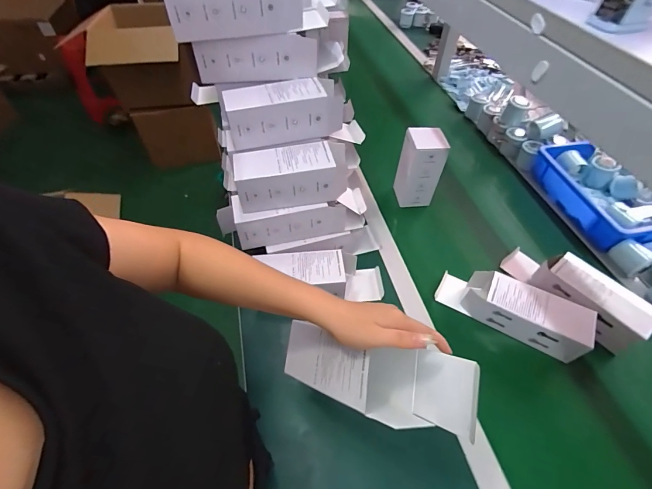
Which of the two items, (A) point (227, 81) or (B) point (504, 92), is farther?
(B) point (504, 92)

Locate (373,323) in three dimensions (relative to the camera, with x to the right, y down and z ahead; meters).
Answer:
(0.046, 0.077, 0.326)

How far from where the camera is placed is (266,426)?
1.642 ft

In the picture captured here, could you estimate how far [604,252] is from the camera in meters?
0.70

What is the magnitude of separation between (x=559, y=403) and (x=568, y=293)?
183 millimetres

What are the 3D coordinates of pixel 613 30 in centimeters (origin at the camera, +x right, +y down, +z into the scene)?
(21.2, -15.8, 24.7)

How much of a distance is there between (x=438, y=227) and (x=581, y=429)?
494 mm

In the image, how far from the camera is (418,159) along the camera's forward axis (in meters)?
0.69

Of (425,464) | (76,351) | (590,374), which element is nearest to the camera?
(76,351)

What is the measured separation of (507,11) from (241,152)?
0.40m

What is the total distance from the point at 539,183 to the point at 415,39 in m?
0.97

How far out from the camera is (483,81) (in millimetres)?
1145

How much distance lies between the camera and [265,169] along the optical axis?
53.6 centimetres

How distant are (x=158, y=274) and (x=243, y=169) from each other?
25.9 cm

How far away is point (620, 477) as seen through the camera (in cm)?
47.1

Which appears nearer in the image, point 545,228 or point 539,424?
point 539,424

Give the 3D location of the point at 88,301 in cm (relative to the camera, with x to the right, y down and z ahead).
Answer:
(-14.9, 3.6, 20.9)

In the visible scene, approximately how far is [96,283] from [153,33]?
1704mm

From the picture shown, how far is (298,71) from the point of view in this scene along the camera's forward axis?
1.845ft

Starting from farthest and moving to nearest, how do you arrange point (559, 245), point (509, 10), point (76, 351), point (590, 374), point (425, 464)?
point (559, 245)
point (590, 374)
point (425, 464)
point (509, 10)
point (76, 351)

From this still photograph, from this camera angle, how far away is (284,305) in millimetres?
356

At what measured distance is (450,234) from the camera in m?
0.85

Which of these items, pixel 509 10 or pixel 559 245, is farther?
pixel 559 245
